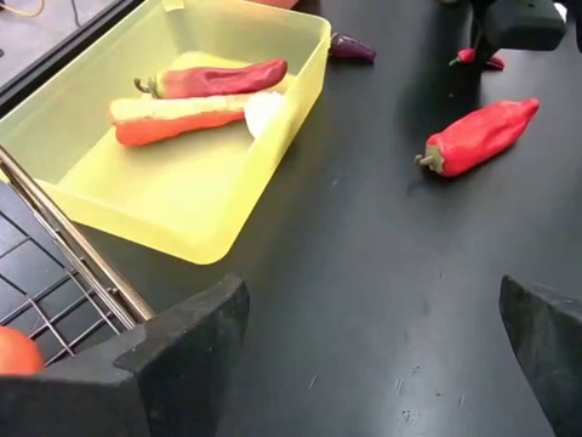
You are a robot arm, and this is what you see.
Input: If a hook dragged the dark red pepper at x=481, y=134 horizontally until it reached the nearer side edge of the picture, would it move left or right?
Output: right
Input: If the dark red pepper at x=481, y=134 were pushed sideways toward the image's nearest edge, would it go left or right?
Output: right
